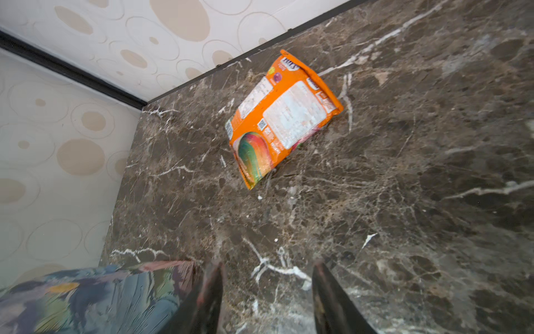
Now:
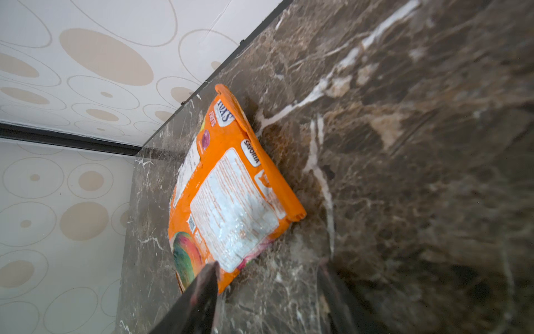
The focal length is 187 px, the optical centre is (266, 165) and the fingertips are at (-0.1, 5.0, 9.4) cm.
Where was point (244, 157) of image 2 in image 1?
[308, 85]
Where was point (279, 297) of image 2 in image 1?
[315, 160]
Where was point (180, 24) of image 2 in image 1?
[252, 4]
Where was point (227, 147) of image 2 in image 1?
[296, 80]
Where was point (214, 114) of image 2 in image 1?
[283, 65]
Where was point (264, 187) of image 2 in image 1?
[321, 98]
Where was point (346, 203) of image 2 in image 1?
[359, 109]
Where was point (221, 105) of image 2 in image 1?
[287, 61]
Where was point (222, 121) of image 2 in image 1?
[290, 68]
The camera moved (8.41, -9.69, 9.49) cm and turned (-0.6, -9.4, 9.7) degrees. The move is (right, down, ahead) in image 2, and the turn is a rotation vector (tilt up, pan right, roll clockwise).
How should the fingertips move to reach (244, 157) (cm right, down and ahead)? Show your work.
Match in image 1: (308, 85)
Lens distortion: small, but non-square pixels can throw off triangulation
Estimated depth ≈ 11.7 cm
Right of the camera = (x - centre x) · depth / focal length = (244 - 266) · 11.7 / 187 = -1.4 cm
Down from the camera = (y - centre y) · depth / focal length = (157 - 165) · 11.7 / 187 = -0.5 cm
From the fingertips = (right, down, depth) - fingertips = (-1.4, -0.5, 11.7) - (-0.1, 5.0, 9.4) = (-1.3, -5.5, 2.3) cm
Would the fingertips close on that exact spot? no
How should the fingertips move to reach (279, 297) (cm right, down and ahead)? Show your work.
Match in image 1: (315, 160)
Lens distortion: small
Corrected for the turn = (315, 160) rotated by (0.6, 9.4, -9.7) degrees = (348, 146)
Parallax in y = 146 - 297 = -151 px
Pixels from centre = 146 - 165 = -19 px
Depth = (focal length · move down - pixels from centre · move ahead) / parallax = (187 · (-9.69) - (-19) · 9.49) / (-151) = (-1812.03 - (-180.31)) / (-151) = -1631.72 / (-151) = 10.8 cm
Right of the camera ≈ 0.7 cm
Down from the camera ≈ 7.2 cm
From the fingertips = (right, down, depth) - fingertips = (0.7, 7.2, 10.8) - (-0.1, 5.0, 9.4) = (0.8, 2.2, 1.4) cm
Would the fingertips close on that exact spot? no
